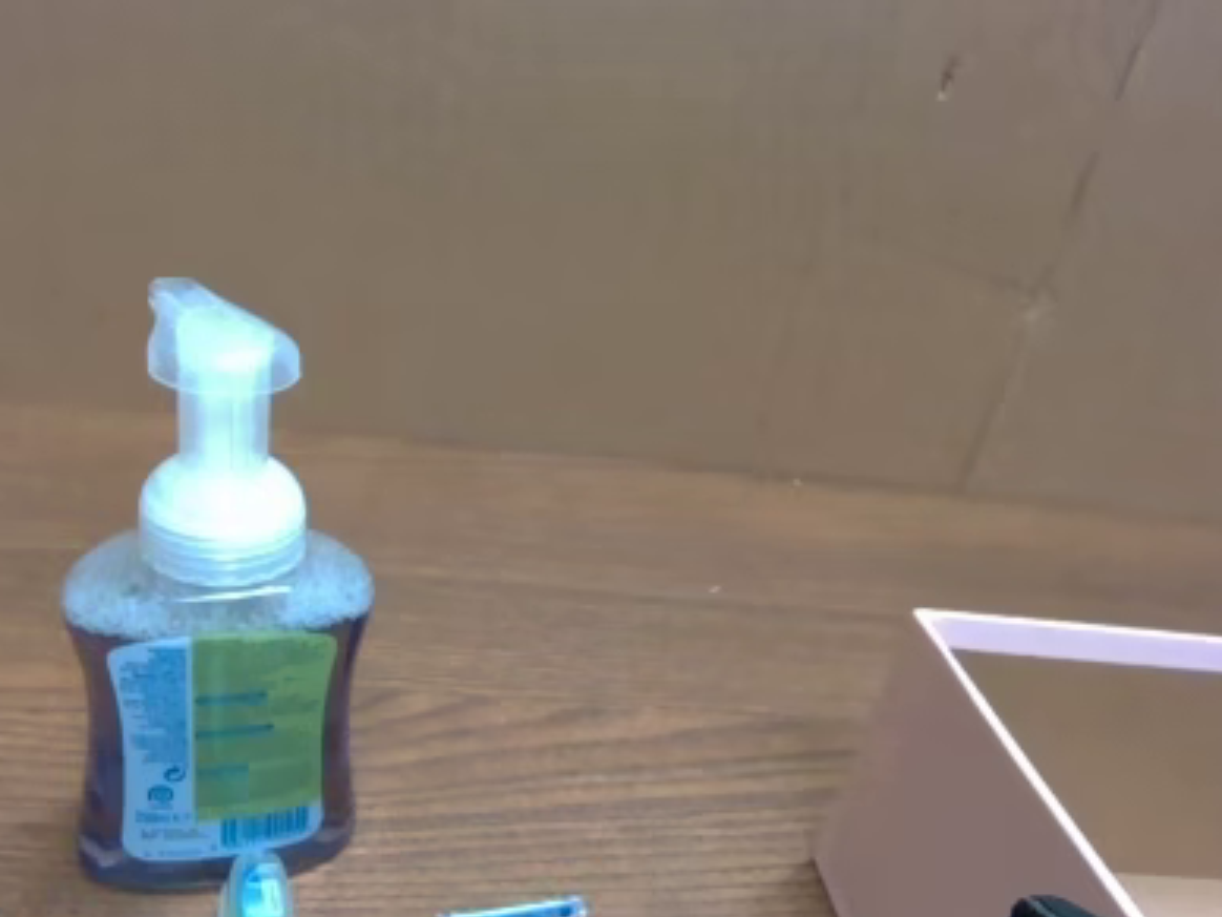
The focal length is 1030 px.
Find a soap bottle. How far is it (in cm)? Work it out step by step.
Location: (218, 600)
Edge pixels: (64, 584), (370, 584)
Apparent size = 370 - 64 = 306 px
Real size ≈ 7.9 cm
Depth = focal length * real size / apparent size = 1030 * 7.9 / 306 = 26.6 cm
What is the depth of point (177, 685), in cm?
26.3
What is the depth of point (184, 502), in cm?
25.3
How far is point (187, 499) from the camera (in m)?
0.253
